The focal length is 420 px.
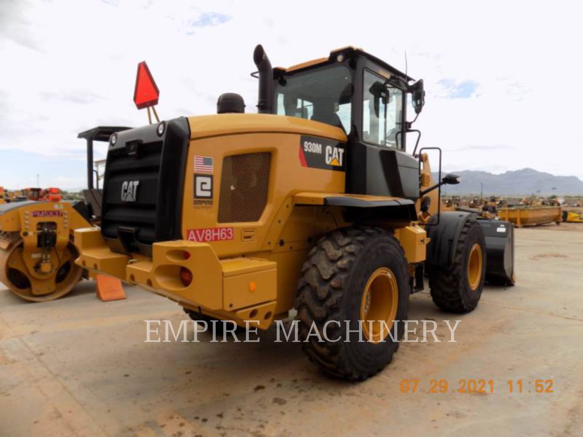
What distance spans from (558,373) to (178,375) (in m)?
3.16

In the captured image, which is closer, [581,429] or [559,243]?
[581,429]

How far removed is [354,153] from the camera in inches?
153

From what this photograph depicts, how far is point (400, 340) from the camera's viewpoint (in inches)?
150

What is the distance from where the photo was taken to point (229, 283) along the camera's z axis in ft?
8.87

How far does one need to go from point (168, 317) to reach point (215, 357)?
150 cm

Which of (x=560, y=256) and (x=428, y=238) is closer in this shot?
(x=428, y=238)

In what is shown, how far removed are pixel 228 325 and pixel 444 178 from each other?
309 centimetres

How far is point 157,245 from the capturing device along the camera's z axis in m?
2.63

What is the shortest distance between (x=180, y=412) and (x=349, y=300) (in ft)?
4.71

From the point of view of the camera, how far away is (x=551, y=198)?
58938mm

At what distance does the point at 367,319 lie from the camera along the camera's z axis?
3.81 m

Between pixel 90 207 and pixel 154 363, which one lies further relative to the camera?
pixel 90 207

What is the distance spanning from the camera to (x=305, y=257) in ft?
11.8

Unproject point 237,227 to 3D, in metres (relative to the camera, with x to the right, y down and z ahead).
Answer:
(-0.39, 0.07, 3.07)

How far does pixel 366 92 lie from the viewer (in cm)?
403

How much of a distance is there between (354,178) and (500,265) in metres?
4.06

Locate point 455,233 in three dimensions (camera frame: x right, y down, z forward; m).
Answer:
(2.01, 0.19, 5.19)

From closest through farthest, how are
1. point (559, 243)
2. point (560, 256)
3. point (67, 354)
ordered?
point (67, 354) < point (560, 256) < point (559, 243)

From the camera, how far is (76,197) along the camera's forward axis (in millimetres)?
20453

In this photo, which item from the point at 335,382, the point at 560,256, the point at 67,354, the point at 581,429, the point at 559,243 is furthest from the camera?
the point at 559,243

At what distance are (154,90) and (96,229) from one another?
1.30 meters

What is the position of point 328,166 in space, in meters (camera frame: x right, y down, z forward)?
(0.33, -0.46, 3.69)
